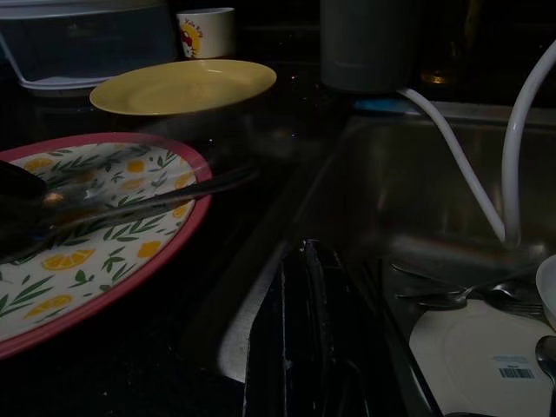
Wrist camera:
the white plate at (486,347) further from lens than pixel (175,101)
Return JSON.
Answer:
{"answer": false}
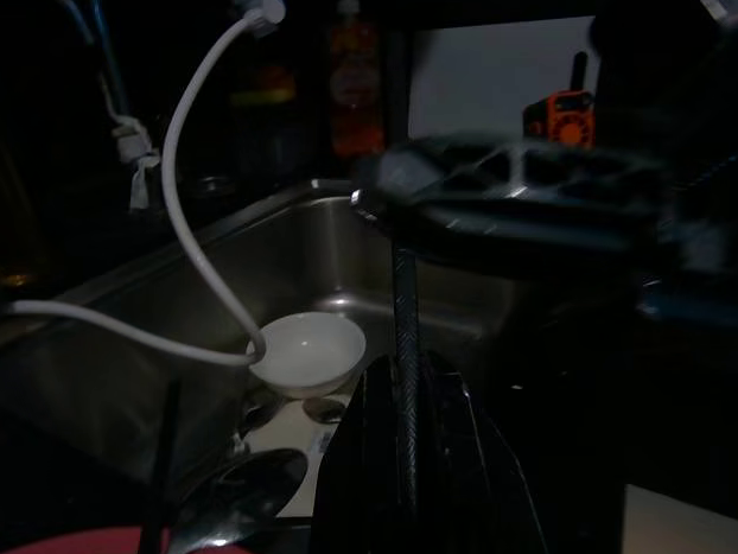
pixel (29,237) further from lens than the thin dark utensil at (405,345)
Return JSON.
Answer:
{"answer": true}
